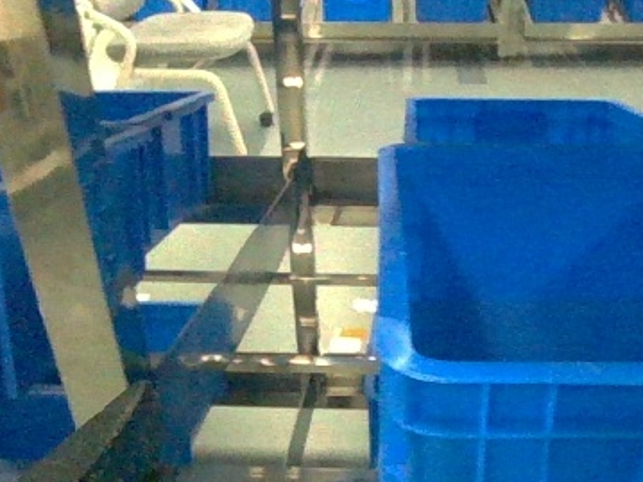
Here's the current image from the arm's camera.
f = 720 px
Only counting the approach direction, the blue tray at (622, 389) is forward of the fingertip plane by 14 centimetres.
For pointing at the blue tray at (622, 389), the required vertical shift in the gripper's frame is down.
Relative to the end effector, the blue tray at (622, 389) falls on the right.
